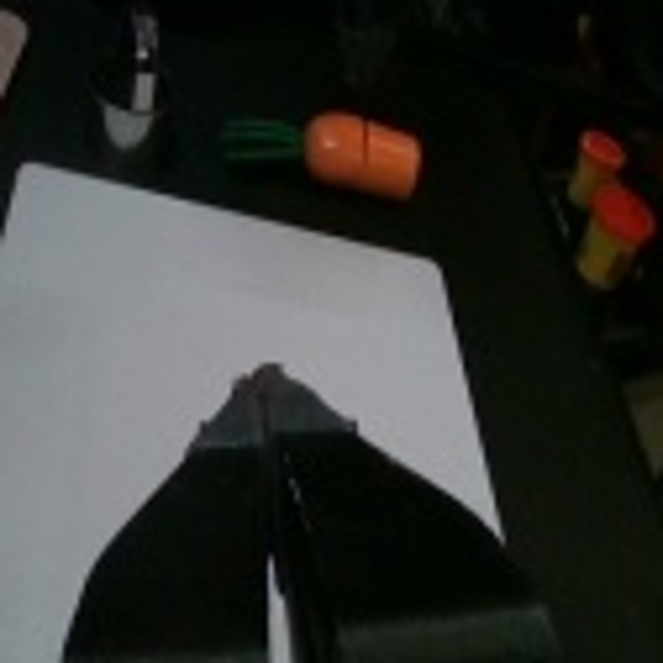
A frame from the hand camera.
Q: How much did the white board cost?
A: The photo can't show what the white board cost.
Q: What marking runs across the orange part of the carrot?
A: A dark line runs across it, like a cut or seam.
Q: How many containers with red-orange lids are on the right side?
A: Two containers.
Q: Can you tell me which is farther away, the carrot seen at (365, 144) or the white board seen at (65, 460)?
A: The carrot.
